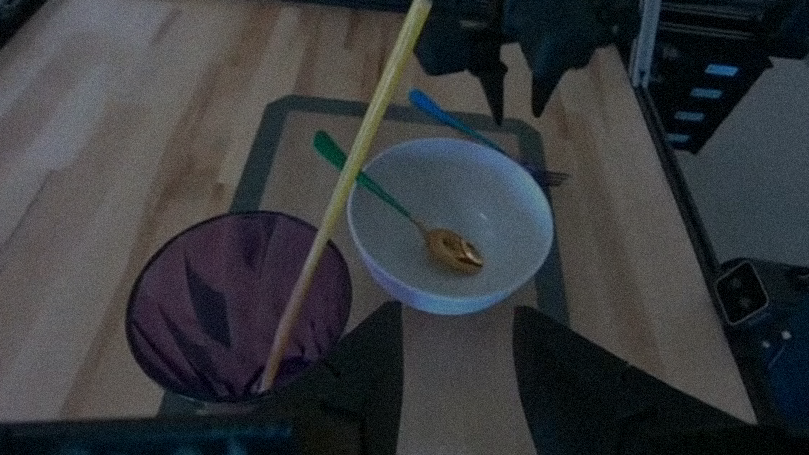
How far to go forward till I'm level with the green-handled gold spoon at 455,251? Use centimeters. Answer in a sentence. To be level with the green-handled gold spoon at 455,251, the gripper must still advance 28.4 cm.
